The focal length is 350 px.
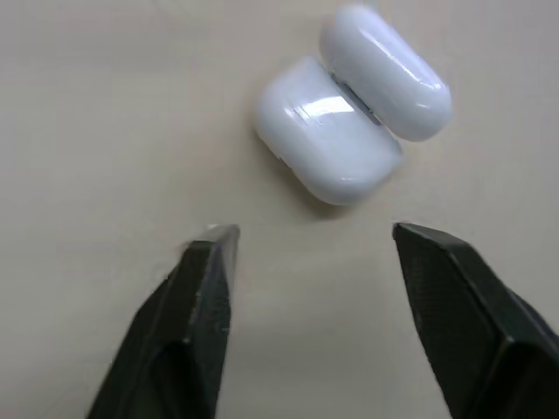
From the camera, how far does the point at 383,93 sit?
3.95 inches

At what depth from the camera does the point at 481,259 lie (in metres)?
0.07

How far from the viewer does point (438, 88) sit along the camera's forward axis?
9.7cm

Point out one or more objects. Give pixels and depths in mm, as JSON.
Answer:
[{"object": "case", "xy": [326, 132], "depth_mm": 106}]

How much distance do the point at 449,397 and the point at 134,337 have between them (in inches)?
2.52

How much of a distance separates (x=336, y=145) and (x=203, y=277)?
60mm

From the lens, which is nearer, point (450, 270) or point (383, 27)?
point (450, 270)

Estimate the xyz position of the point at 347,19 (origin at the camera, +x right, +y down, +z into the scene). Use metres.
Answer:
(0.021, -0.056, 0.100)

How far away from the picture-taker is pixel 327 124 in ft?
0.35

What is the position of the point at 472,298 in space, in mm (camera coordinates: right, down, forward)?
(36, 16, 63)

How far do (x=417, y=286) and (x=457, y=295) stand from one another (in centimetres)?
1.9

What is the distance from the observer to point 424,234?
84 mm

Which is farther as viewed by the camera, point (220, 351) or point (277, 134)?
point (277, 134)

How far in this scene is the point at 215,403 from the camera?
2.80 inches

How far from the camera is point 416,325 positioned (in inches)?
3.33

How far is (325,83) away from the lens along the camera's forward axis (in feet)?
0.36

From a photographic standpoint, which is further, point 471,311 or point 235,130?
point 235,130
